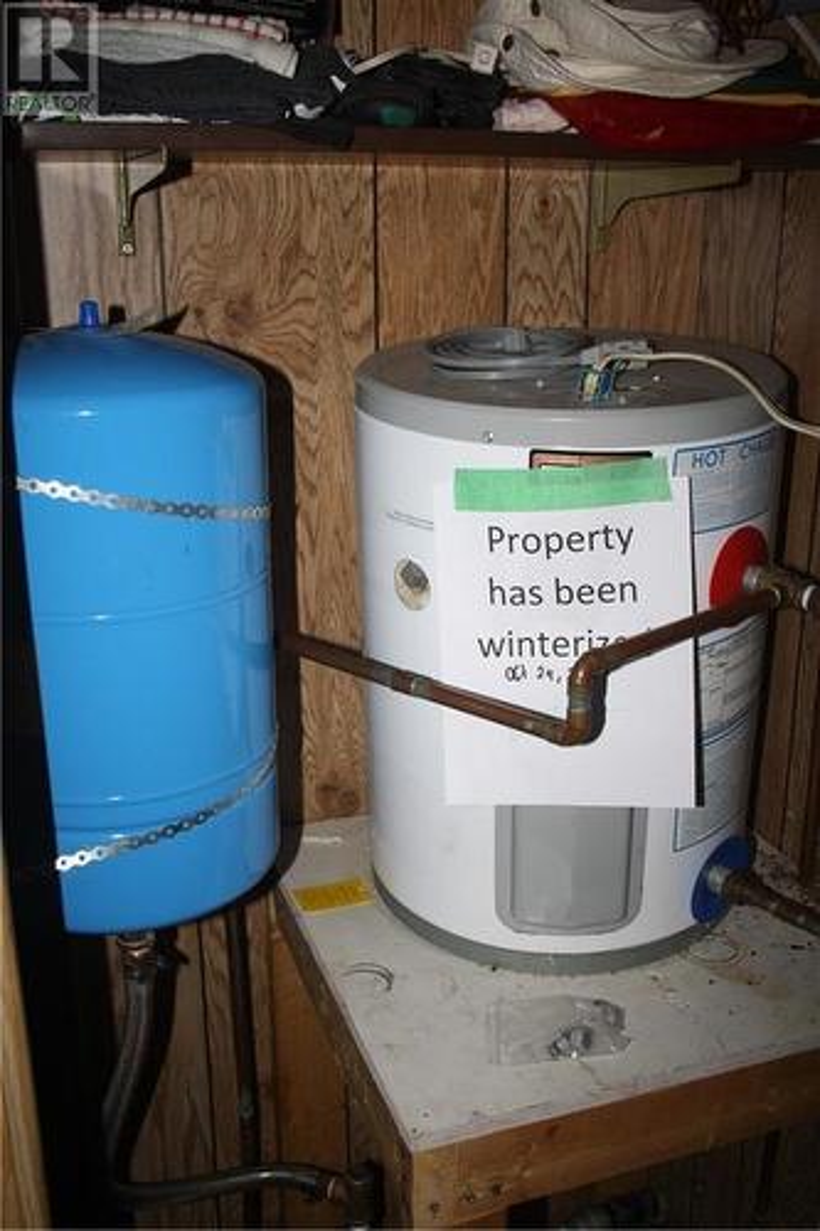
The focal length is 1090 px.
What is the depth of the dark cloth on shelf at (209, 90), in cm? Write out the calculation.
Opposite edges: (97, 89), (351, 74)
Actual span: about 19.6 cm
Span in the image = sqrt((351 - 97)^2 + (89 - 74)^2) = 254 px
Distance = focal length * actual span / span in the image = 1090 * 19.6 / 254 = 84.1 cm
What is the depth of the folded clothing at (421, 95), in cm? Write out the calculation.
Opposite edges: (344, 87), (507, 93)
Actual span: about 13.9 cm
Span in the image = sqrt((507 - 344)^2 + (93 - 87)^2) = 163 px
Distance = focal length * actual span / span in the image = 1090 * 13.9 / 163 = 93.0 cm
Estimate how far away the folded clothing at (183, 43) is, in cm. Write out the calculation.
Opposite edges: (95, 33), (297, 50)
Actual span: about 16.0 cm
Span in the image = sqrt((297 - 95)^2 + (50 - 33)^2) = 203 px
Distance = focal length * actual span / span in the image = 1090 * 16.0 / 203 = 85.9 cm
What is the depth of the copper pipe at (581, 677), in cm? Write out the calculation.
Opposite edges: (283, 646), (776, 602)
Actual span: about 39.2 cm
Span in the image = sqrt((776 - 283)^2 + (646 - 602)^2) = 495 px
Distance = focal length * actual span / span in the image = 1090 * 39.2 / 495 = 86.3 cm
